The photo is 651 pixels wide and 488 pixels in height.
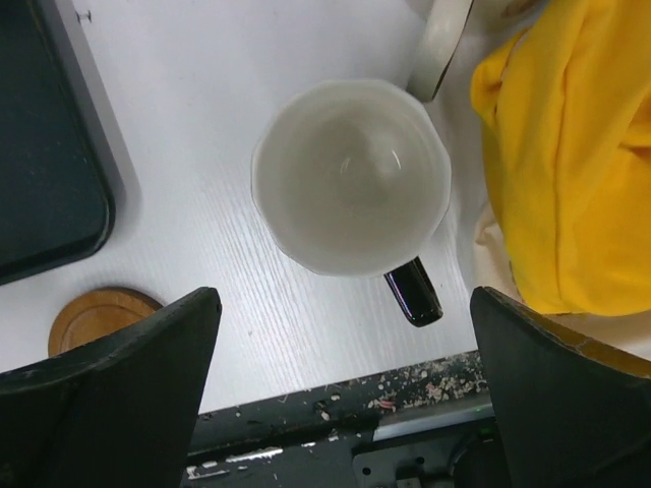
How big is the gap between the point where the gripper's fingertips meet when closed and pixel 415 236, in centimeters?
5.1

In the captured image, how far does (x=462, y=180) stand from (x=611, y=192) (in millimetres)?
111

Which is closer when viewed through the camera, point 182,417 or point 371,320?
point 182,417

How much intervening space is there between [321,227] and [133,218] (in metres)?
0.185

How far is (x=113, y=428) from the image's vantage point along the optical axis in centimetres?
8.5

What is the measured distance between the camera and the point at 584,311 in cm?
18.6

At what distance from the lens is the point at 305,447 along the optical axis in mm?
332

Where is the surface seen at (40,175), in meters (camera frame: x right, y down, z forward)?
(-0.207, -0.050, 0.329)

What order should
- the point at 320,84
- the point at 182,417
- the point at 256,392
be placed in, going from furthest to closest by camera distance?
the point at 256,392, the point at 320,84, the point at 182,417

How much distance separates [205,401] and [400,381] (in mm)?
149

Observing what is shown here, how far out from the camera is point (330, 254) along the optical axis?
0.190 meters

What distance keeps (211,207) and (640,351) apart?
26.9cm

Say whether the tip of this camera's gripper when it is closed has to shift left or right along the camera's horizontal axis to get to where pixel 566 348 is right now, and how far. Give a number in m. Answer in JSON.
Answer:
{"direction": "right", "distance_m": 0.043}

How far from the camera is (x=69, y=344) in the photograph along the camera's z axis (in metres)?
0.340

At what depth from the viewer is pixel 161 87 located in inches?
11.95

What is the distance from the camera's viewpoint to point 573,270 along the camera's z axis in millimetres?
176

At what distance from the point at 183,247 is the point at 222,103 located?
105 millimetres

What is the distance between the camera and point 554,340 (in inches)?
3.68

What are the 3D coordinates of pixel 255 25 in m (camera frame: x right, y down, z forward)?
(-0.045, -0.141, 0.286)

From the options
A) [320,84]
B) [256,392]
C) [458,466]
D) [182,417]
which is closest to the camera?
[182,417]

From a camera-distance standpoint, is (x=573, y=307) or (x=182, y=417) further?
(x=573, y=307)

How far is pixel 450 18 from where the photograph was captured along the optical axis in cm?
18.1

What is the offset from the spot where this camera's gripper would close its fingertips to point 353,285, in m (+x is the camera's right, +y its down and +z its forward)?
(0.013, 0.011, 0.156)

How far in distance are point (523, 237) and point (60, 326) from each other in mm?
329

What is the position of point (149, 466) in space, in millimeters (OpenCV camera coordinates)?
(-39, 50, 99)

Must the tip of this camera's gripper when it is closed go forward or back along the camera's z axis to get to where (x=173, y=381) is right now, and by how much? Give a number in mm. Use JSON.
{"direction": "back", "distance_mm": 36}
